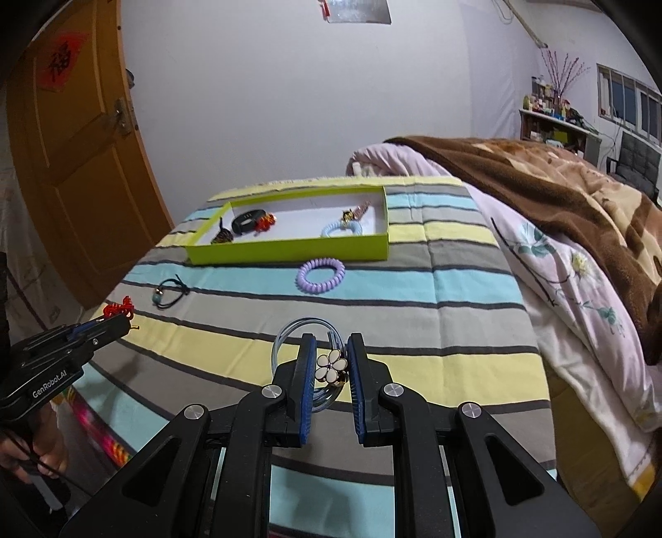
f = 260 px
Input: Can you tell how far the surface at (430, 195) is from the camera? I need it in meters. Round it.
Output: 0.39 meters
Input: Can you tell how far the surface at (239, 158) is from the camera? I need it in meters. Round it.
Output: 1.21 meters
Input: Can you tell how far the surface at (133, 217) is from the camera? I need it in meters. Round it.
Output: 0.92 meters
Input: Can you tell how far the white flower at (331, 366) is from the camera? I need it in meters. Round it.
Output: 0.11 meters
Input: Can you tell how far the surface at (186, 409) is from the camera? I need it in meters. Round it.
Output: 0.06 meters
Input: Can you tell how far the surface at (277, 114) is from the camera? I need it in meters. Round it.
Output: 1.12 meters
